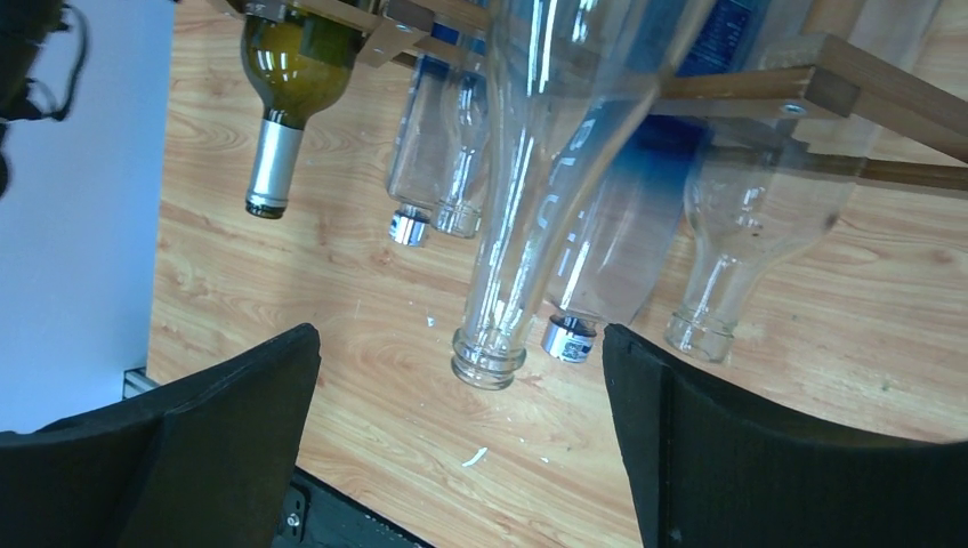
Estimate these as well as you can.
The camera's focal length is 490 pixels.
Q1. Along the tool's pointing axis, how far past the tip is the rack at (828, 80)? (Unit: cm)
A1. approx. 4.5 centimeters

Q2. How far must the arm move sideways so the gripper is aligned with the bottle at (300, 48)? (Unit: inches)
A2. left 4.4 inches

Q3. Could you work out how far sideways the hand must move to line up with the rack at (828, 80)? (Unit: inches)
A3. right 4.0 inches

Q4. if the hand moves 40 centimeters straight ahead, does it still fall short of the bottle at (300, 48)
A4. no

